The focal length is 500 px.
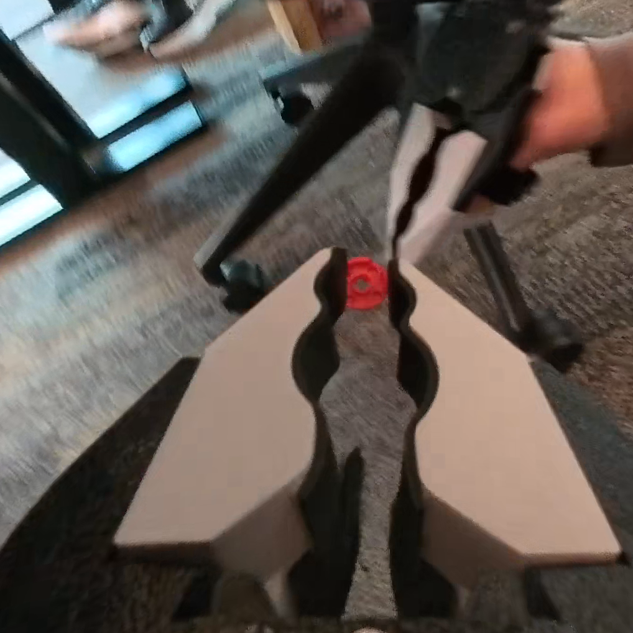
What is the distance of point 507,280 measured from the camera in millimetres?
425

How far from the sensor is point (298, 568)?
441 mm

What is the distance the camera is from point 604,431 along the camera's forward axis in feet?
0.250

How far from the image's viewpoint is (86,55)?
1.473 metres

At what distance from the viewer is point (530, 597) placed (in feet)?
0.191

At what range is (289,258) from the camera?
708mm

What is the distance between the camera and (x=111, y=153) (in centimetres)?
103.5

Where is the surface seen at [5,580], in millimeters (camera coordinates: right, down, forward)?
(-36, 31, 64)

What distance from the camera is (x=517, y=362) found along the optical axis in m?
0.091

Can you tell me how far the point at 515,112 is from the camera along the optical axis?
238mm

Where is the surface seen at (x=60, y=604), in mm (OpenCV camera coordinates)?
(-29, 33, 61)
